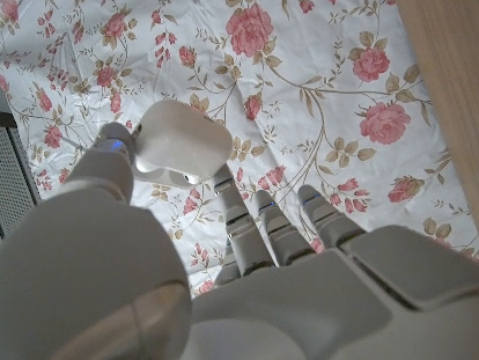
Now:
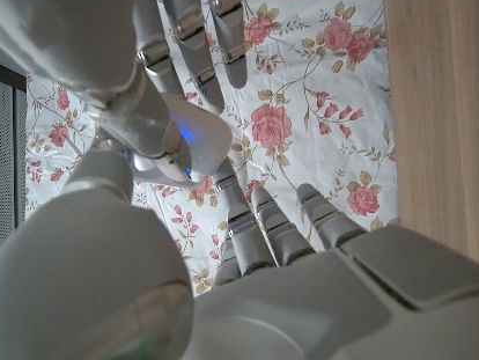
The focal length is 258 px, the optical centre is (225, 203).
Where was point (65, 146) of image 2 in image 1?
[62, 144]
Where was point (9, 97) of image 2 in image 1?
[6, 137]
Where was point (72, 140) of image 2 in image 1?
[66, 136]
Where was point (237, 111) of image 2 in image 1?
[211, 32]
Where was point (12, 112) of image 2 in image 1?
[13, 150]
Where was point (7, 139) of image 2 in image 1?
[18, 176]
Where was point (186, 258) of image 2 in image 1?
[207, 202]
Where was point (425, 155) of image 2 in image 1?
out of view
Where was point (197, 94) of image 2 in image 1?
[165, 34]
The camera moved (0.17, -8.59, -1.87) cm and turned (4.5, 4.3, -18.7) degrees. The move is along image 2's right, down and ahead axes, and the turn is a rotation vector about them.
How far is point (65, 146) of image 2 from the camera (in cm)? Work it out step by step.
In image 1: (62, 144)
Lens distortion: small
With the camera's turn undone = (62, 144) rotated by (-4.5, -4.3, 18.7) degrees = (64, 109)
Shift in y = 109 - 146 = -37 px
Pixels from centre = 109 - 203 = -94 px
Depth = (focal length * move down - pixels from centre * move ahead) / shift = (258 * (-8.59) - (-94) * (-1.87)) / (-37) = (-2216.22 - 175.78) / (-37) = -2392 / (-37) = 64.6 cm
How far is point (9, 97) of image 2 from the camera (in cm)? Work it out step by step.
In image 1: (6, 137)
Lens distortion: small, but non-square pixels can throw off triangulation
Depth ~ 131.6 cm
